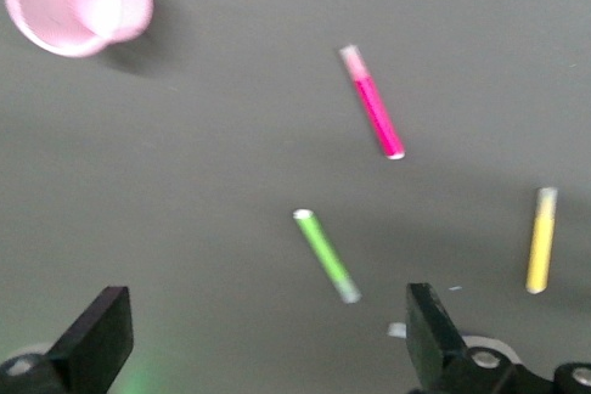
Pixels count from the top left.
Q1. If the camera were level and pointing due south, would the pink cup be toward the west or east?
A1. east

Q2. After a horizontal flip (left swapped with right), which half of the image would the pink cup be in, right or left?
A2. right

